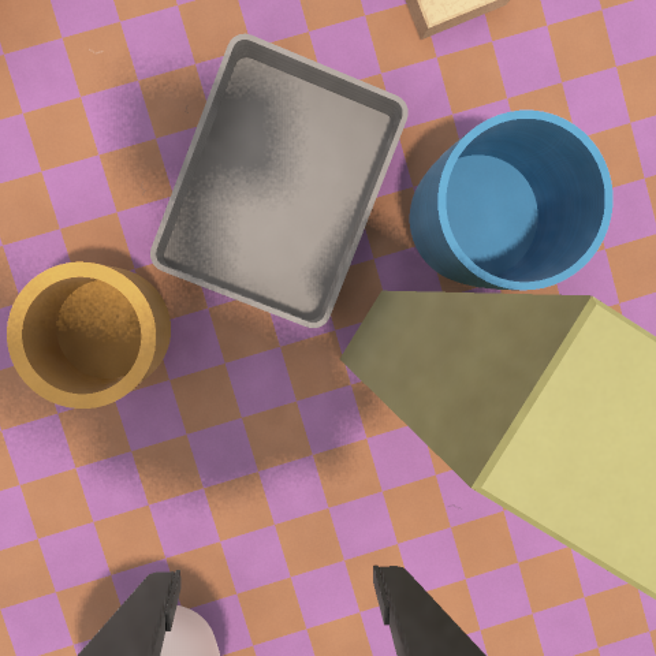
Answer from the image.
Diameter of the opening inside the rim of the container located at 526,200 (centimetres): 4.8
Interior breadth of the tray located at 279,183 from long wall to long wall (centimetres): 6.0
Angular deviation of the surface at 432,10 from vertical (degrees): 89
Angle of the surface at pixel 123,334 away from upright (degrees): 90
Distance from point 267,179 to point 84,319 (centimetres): 8.2
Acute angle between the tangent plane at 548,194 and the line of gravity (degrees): 4
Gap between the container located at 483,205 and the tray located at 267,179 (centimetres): 1.3
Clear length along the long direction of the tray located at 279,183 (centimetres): 7.9
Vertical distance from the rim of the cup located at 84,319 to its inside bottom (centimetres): 3.2
